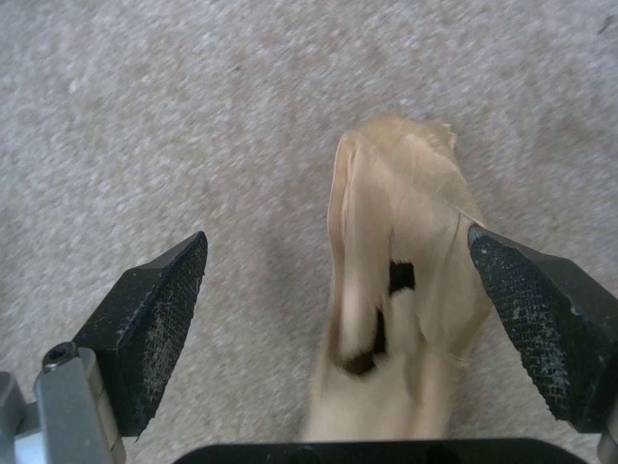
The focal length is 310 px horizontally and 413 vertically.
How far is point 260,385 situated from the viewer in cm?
19.1

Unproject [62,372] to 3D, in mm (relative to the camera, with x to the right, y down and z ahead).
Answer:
(-52, 22, 65)

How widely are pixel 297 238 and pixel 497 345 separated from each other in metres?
0.124

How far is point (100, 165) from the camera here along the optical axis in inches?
7.56

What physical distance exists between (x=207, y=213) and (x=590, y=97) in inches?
8.92

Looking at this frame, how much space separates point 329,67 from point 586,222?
16.2cm

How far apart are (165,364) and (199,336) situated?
106 mm

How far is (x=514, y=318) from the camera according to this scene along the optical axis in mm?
96

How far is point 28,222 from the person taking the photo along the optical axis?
0.195m

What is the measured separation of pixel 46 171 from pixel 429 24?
0.241 m

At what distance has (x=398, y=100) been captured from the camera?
0.596ft

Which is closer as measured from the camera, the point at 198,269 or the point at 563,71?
the point at 198,269

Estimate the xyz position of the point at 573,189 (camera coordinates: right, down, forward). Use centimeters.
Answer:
(15.1, -1.8, 17.8)

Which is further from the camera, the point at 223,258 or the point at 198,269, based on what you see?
the point at 223,258

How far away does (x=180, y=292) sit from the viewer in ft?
0.332

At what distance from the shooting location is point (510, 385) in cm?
17.9

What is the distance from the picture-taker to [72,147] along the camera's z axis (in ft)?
0.631

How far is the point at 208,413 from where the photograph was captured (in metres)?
0.194

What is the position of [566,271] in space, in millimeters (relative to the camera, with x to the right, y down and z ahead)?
(69, 8, 84)

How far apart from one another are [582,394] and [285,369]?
0.476 ft

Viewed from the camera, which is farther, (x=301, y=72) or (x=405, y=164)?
(x=301, y=72)
